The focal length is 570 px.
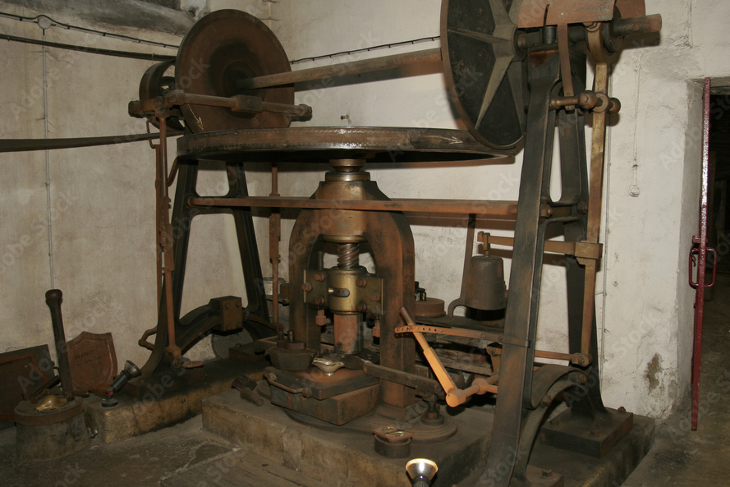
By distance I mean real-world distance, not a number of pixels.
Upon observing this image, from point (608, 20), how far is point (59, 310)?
9.05 feet

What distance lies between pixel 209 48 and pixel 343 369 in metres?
1.96

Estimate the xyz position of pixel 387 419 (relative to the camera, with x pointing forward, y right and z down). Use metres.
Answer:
(2.56, 0.10, 0.79)

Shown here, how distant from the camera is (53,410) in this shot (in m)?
2.70

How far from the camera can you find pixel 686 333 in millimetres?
2885

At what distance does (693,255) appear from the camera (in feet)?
9.34

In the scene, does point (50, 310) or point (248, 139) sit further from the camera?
point (50, 310)

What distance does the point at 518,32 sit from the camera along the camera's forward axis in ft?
7.11

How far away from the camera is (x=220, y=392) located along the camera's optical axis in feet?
10.9

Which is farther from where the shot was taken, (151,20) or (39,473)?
(151,20)

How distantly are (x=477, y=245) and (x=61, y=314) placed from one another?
2.37m

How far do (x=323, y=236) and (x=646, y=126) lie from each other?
1658mm

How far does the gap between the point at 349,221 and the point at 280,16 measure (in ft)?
7.83

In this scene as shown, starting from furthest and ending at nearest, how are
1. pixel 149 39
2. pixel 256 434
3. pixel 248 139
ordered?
1. pixel 149 39
2. pixel 256 434
3. pixel 248 139

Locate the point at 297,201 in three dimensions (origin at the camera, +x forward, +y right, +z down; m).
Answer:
(2.67, -0.31, -0.20)

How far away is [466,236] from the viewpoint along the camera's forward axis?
3329 mm

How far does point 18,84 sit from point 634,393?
3.56 meters

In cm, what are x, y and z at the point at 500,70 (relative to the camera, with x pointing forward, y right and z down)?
(218, 52, -66)

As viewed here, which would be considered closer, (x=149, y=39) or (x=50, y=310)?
(x=50, y=310)

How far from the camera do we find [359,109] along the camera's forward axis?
3870 mm

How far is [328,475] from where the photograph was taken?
7.97 ft

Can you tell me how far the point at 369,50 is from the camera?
12.4ft

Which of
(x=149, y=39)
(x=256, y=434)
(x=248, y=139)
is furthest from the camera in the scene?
(x=149, y=39)
